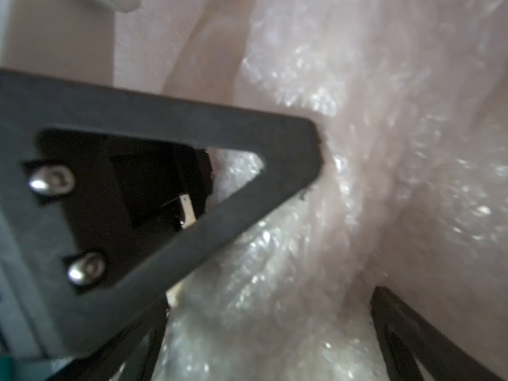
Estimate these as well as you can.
<question>With depth held fixed, what translation aligns the gripper with the bubble wrap located at (433, 213), in cm? Use a full sentence.</question>
<answer>The horizontal and vertical correction to target the bubble wrap located at (433, 213) is 7.0 cm to the right and 3.8 cm up.</answer>
<question>Project the fingertip-to-bubble wrap located at (433, 213) vector onto the approach axis: how long is it, in cm? Use a full sentence.</question>
<answer>Depth-wise, along the approach, the bubble wrap located at (433, 213) lies in front of the fingers by 1.4 cm.</answer>
